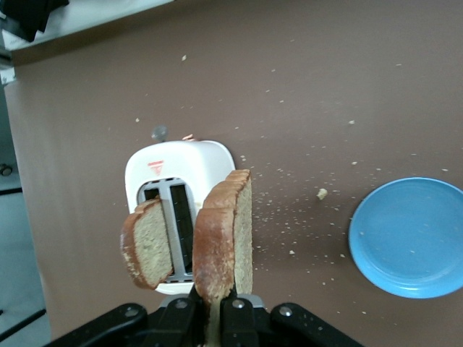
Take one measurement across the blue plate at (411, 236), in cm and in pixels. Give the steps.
True span ≈ 19.7 cm
Edge pixels: (405, 178), (405, 297)
Apparent span = 297 - 178 = 119 px
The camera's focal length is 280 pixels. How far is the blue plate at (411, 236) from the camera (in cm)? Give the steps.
Distance from the camera = focal length × true span / apparent span = 280 × 19.7 / 119 = 46.4 cm
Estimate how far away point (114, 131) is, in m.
0.586
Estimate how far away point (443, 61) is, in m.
0.432
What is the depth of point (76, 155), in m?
0.617
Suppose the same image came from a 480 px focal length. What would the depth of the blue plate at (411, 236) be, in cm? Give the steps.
Distance from the camera = focal length × true span / apparent span = 480 × 19.7 / 119 = 79.5 cm
